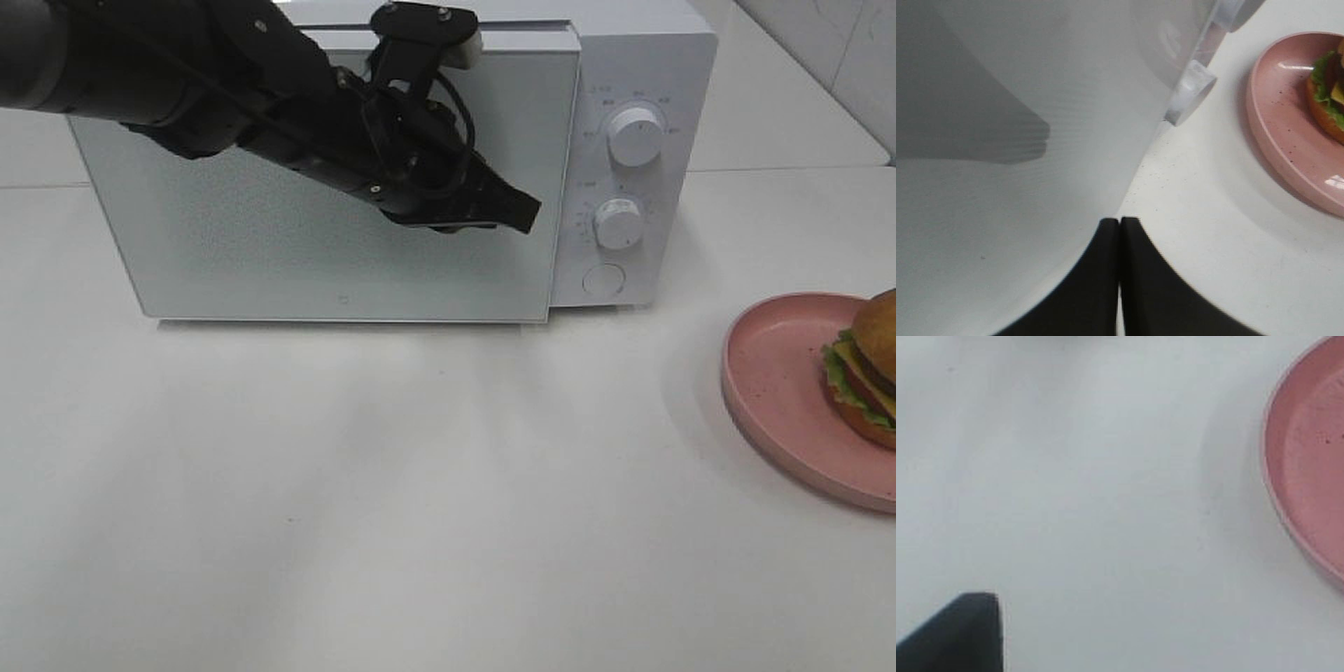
Check whether the distance from the camera to point column 1333, row 575 is below 70 cm. Answer: Yes.
How much more depth does point column 958, row 404 have than point column 1336, row 492 (cm)? Just the number. Answer: 7.8
Measure point column 958, row 404 to point column 1271, row 475, straight line. I need it in cm. Just the number. Answer: 15.2
Not the pixel distance, the real one: how far is point column 1114, row 354 from point column 942, row 451 (cm)? Just the number. Answer: 8.8
So how far away from us is point column 1166, row 565 in this picture (cm)? Just the number. Answer: 36.9
Point column 1271, row 475 or point column 942, row 451, farther from camera? Answer: point column 942, row 451
I need the actual distance from point column 1336, row 492 to point column 1333, row 575, not the on-screen one. I need it in cm. Just the number. Answer: 4.5
Find out if point column 1114, row 354 is farther than 98 cm from the camera Answer: No.
